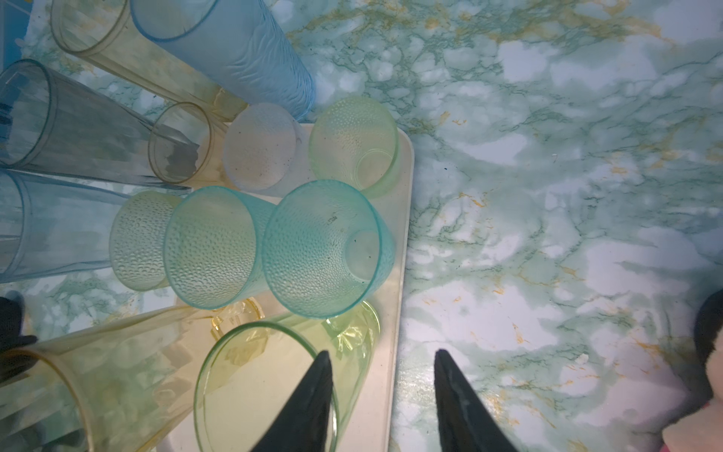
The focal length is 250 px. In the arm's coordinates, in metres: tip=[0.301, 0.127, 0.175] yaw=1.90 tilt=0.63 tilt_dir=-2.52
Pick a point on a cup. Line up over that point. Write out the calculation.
Cup: at (355, 135)
Going straight down, the gripper lands at: (412, 295)
Gap right in the picture ≈ -0.035 m
Gap up in the picture ≈ 0.123 m
Picture right, in the arm's axes = (cos(yaw), sin(yaw)) = (cos(1.90), sin(1.90)) = (-0.323, 0.946)
Picture up, in the arm's axes = (-sin(yaw), cos(yaw)) = (-0.946, -0.323)
Move = gap right × picture right + gap up × picture up = -0.035 × (-0.323, 0.946) + 0.123 × (-0.946, -0.323) = (-0.105, -0.073) m
Target = tip + move = (0.301, 0.127) + (-0.105, -0.073) = (0.196, 0.054) m
Length of the move = √((-0.105)² + (-0.073)²) = 0.128 m
Lined up before moving (within 0.02 m)? 0.128 ≥ 0.02, so no
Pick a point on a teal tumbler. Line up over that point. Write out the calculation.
Teal tumbler: at (217, 223)
Going straight down, the gripper lands at: (412, 295)
Gap right in the picture ≈ -0.125 m
Gap up in the picture ≈ 0.058 m
Picture right, in the arm's axes = (cos(yaw), sin(yaw)) = (cos(1.90), sin(1.90)) = (-0.323, 0.946)
Picture up, in the arm's axes = (-sin(yaw), cos(yaw)) = (-0.946, -0.323)
Move = gap right × picture right + gap up × picture up = -0.125 × (-0.323, 0.946) + 0.058 × (-0.946, -0.323) = (-0.014, -0.137) m
Target = tip + move = (0.301, 0.127) + (-0.014, -0.137) = (0.287, -0.010) m
Length of the move = √((-0.014)² + (-0.137)²) = 0.138 m
Lined up before moving (within 0.02 m)? 0.138 ≥ 0.02, so no
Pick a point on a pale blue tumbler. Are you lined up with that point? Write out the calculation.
Pale blue tumbler: at (227, 36)
Going straight down, the gripper lands at: (412, 295)
Gap right in the picture ≈ -0.118 m
Gap up in the picture ≈ 0.181 m
Picture right, in the arm's axes = (cos(yaw), sin(yaw)) = (cos(1.90), sin(1.90)) = (-0.323, 0.946)
Picture up, in the arm's axes = (-sin(yaw), cos(yaw)) = (-0.946, -0.323)
Move = gap right × picture right + gap up × picture up = -0.118 × (-0.323, 0.946) + 0.181 × (-0.946, -0.323) = (-0.133, -0.170) m
Target = tip + move = (0.301, 0.127) + (-0.133, -0.170) = (0.168, -0.043) m
Length of the move = √((-0.133)² + (-0.170)²) = 0.216 m
Lined up (within 0.02 m)? 0.216 ≥ 0.02, so no
